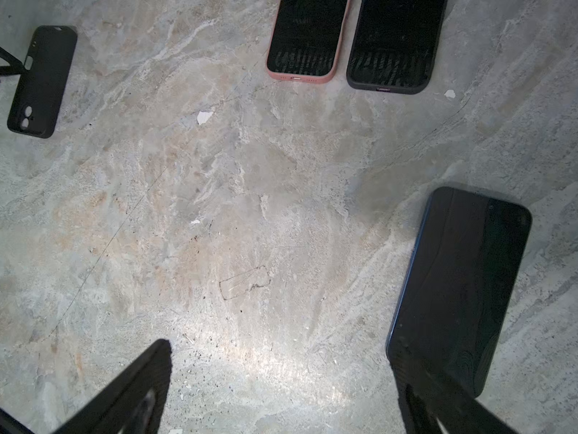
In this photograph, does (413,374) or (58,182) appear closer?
(413,374)

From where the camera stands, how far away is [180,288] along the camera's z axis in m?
0.26

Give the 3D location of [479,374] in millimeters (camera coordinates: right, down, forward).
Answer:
(145, 113, 194)

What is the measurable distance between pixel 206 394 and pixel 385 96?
326mm

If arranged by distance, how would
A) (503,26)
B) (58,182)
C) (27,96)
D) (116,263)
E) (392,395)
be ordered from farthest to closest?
(27,96) > (58,182) > (116,263) > (503,26) > (392,395)

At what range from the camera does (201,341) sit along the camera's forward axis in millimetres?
251

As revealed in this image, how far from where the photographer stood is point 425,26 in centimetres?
22.4

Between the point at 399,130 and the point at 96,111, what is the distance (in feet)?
1.21

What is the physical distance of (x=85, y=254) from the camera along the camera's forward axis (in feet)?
0.96

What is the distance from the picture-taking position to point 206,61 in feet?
0.92

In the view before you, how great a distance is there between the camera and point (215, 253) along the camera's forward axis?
0.26 m

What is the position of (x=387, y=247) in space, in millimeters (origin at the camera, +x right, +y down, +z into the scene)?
(88, 25, 223)

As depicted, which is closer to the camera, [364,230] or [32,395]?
[364,230]

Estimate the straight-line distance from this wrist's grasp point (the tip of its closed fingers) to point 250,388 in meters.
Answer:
0.18

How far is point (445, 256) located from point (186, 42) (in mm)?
349

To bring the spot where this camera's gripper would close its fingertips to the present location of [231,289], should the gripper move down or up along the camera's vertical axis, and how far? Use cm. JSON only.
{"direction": "down", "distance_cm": 2.0}

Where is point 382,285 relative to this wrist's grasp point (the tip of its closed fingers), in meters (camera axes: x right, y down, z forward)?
(0.087, 0.007, 0.126)

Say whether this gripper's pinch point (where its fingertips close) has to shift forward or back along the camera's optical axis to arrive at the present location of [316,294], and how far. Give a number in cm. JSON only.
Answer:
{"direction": "forward", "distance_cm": 13.7}

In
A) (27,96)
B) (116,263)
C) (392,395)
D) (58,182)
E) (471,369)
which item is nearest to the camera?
(392,395)

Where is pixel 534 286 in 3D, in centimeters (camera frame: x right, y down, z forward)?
(19.1, 5.1, 19.9)

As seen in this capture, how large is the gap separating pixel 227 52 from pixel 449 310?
12.77 inches

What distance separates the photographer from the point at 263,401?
0.766 feet

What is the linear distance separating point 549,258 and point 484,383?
0.10 m

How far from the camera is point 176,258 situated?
0.27 meters

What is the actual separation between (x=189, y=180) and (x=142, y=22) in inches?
8.45

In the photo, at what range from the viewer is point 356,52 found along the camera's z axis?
0.24m

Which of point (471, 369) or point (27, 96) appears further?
point (27, 96)
